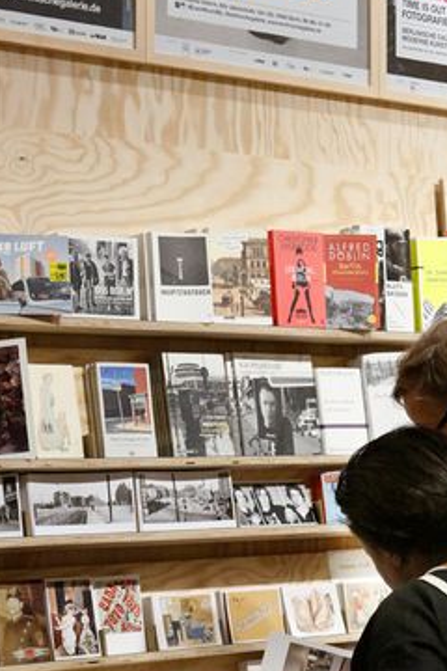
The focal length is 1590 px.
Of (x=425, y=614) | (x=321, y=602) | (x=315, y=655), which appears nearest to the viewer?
(x=425, y=614)

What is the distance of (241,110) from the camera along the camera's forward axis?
4.07m

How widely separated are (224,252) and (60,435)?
0.61 meters

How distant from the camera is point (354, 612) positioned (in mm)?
3907

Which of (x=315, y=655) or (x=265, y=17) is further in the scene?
(x=265, y=17)

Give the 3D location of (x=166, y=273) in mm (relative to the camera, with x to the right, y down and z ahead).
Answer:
(-130, -143, 3682)

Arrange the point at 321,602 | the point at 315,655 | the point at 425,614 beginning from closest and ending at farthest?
the point at 425,614
the point at 315,655
the point at 321,602

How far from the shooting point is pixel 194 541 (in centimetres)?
366

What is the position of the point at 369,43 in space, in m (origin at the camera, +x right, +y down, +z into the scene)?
(0.39, -0.78, 4.25)

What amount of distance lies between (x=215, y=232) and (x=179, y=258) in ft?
0.50

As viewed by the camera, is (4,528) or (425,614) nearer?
(425,614)

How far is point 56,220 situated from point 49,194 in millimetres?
63

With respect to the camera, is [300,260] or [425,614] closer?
[425,614]

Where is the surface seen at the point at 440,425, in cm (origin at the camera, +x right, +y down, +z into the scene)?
(42, 17, 303)

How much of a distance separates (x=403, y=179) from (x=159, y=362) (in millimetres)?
985

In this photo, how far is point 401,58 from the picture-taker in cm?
431

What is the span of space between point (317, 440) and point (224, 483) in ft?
0.96

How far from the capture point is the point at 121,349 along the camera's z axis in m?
3.75

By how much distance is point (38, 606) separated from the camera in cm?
346

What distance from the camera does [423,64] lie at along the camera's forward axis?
435cm

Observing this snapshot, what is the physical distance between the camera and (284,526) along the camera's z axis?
377 cm

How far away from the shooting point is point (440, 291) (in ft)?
13.4

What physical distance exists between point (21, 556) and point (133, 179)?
0.95 m
